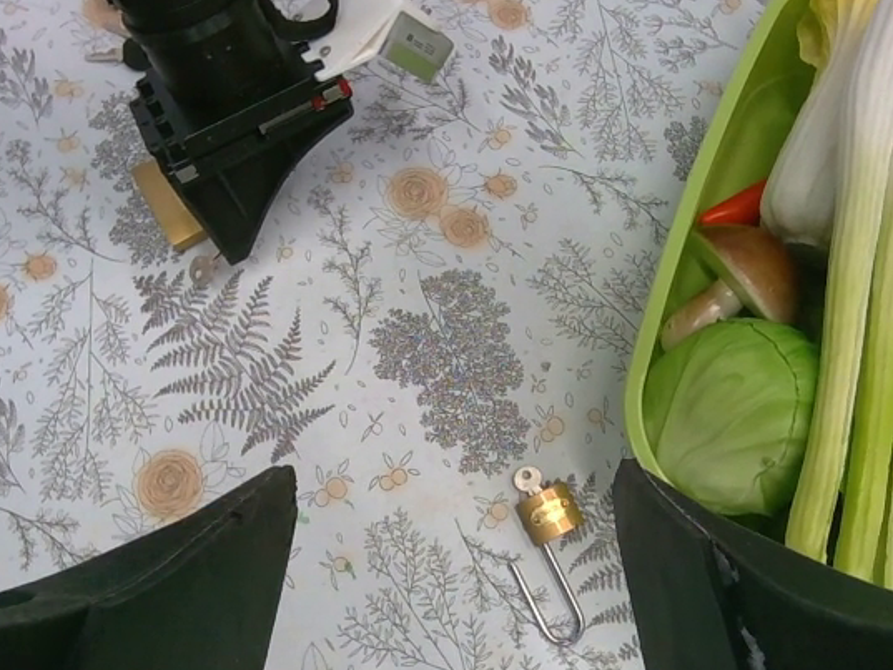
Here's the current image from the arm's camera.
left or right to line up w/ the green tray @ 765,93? right
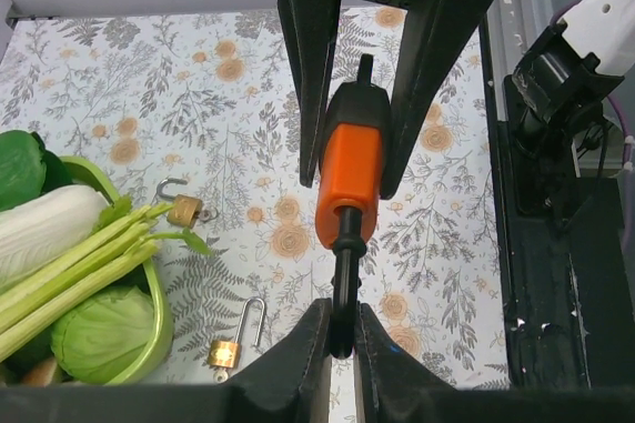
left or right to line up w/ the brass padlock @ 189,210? left
